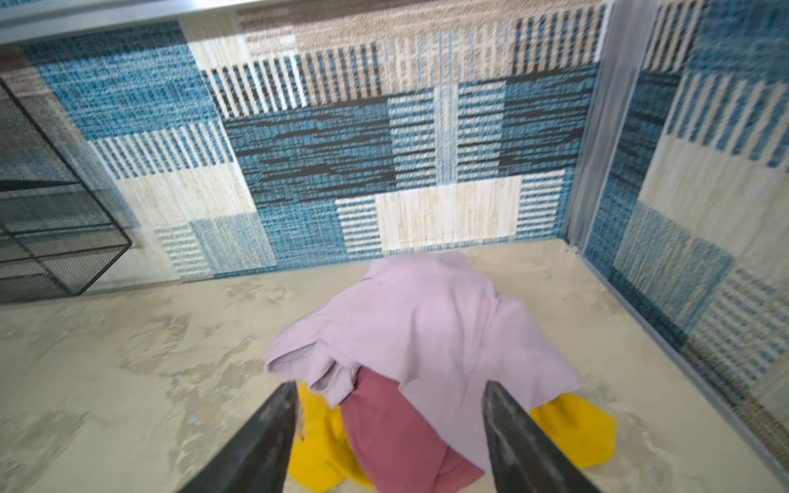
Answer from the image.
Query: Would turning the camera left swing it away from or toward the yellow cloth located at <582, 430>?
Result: Away from.
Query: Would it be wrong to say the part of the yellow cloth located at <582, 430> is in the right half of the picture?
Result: No.
